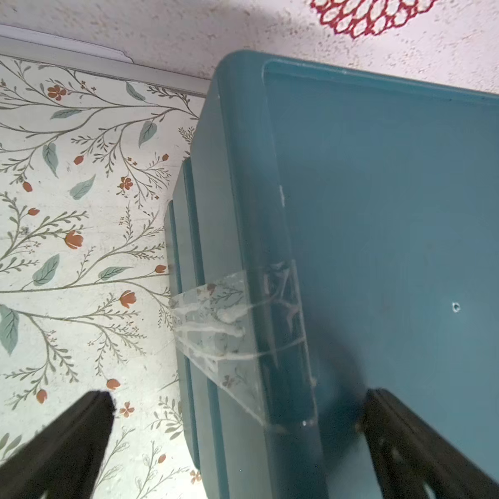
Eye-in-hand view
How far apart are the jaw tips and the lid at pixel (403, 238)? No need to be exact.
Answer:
About 9 cm straight-line.
